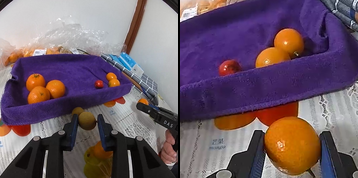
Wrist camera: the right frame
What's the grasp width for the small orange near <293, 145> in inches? 1.1 inches
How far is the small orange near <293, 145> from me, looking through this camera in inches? 4.0 inches
